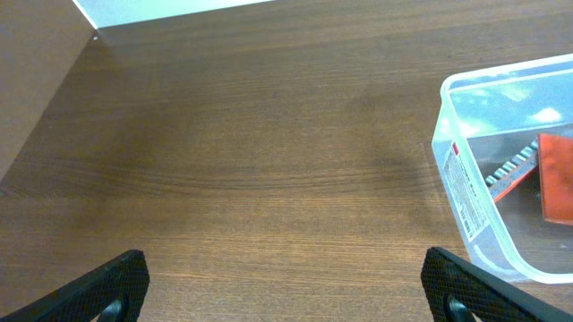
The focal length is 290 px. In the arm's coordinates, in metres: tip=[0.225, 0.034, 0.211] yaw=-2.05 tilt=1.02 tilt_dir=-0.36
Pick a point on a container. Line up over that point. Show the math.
Container: pixel (506, 102)
Spot straight below the gripper: (330, 313)
Offset right in the picture ~ 0.198 m
Offset up in the picture ~ 0.187 m
Picture right, in the arm's axes = (cos(yaw), sin(yaw)) = (cos(-2.05), sin(-2.05)) = (-0.461, -0.887)
Picture up, in the arm's axes = (-sin(yaw), cos(yaw)) = (0.887, -0.461)
Move = offset right * picture right + offset up * picture up = 0.198 * (-0.461, -0.887) + 0.187 * (0.887, -0.461) = (0.075, -0.262) m
Target = tip + move = (0.225, 0.034) + (0.075, -0.262) = (0.300, -0.228) m
Length of the move = sqrt(0.075**2 + (-0.262)**2) = 0.273 m
Lined up before moving (within 0.02 m)? 0.273 >= 0.02, so no
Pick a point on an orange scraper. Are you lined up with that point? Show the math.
Orange scraper: pixel (556, 146)
Spot straight below the gripper: (330, 313)
Offset right in the picture ~ 0.242 m
Offset up in the picture ~ 0.147 m
Picture right, in the arm's axes = (cos(yaw), sin(yaw)) = (cos(-2.05), sin(-2.05)) = (-0.461, -0.887)
Picture up, in the arm's axes = (-sin(yaw), cos(yaw)) = (0.887, -0.461)
Move = offset right * picture right + offset up * picture up = 0.242 * (-0.461, -0.887) + 0.147 * (0.887, -0.461) = (0.019, -0.282) m
Target = tip + move = (0.225, 0.034) + (0.019, -0.282) = (0.244, -0.248) m
Length of the move = sqrt(0.019**2 + (-0.282)**2) = 0.283 m
Lined up (within 0.02 m)? 0.283 >= 0.02, so no
